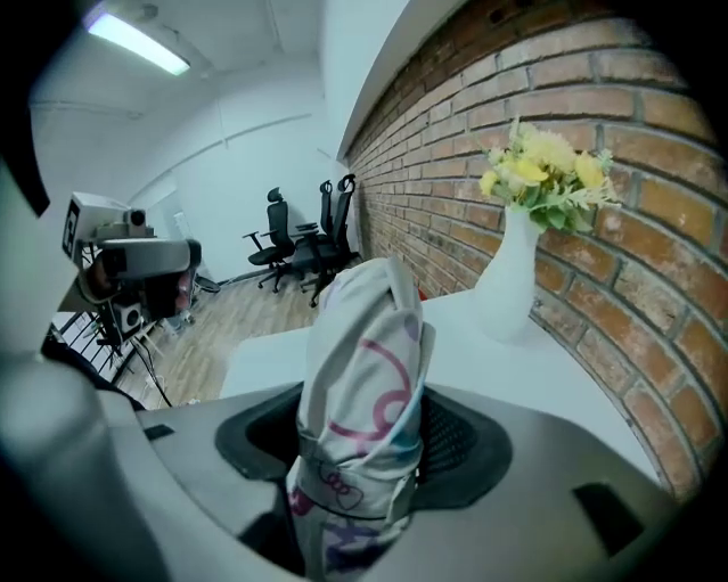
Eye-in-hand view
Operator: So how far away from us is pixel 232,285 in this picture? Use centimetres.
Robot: 232.6 centimetres
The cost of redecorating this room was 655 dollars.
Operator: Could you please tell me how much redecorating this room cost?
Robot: Redecorating this room cost 655 dollars.
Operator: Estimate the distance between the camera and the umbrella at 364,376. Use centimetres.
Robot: 8.4 centimetres
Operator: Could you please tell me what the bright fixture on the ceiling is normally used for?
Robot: Lighting the room
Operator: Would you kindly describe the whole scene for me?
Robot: A folded, light-coloured fabric item with pink and purple patterns is in the foreground, close to the gripper. Behind it, a white vase of yellow flowers stands on a white table beside a brick wall. Further back are black office chairs on a wooden floor in a room with white walls.
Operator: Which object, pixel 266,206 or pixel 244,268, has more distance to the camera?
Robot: pixel 244,268
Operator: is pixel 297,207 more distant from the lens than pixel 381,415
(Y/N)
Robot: Y
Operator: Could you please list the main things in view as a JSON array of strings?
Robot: ["folded patterned fabric item", "white vase", "yellow flowers", "black office chairs", "white table", "brick wall", "wooden floor"]
